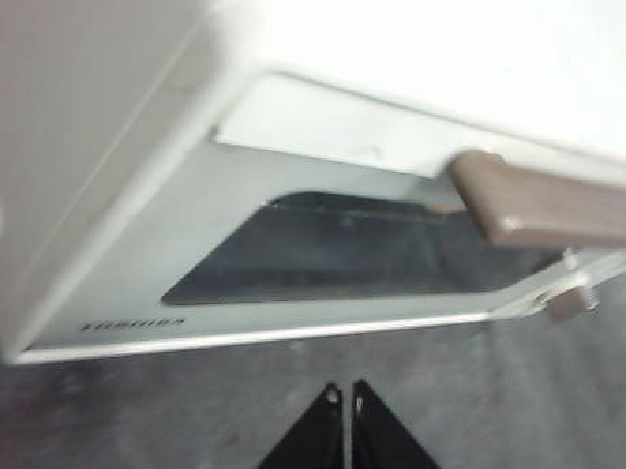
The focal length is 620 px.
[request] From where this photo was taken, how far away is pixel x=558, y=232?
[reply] approx. 18.2 cm
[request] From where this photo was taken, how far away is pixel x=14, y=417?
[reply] approx. 25.0 cm
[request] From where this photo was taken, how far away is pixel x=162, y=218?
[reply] approx. 16.3 cm
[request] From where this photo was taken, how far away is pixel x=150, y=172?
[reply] approx. 14.1 cm
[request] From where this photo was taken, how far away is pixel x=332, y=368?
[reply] approx. 36.0 cm
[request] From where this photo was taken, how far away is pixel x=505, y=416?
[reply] approx. 43.4 cm
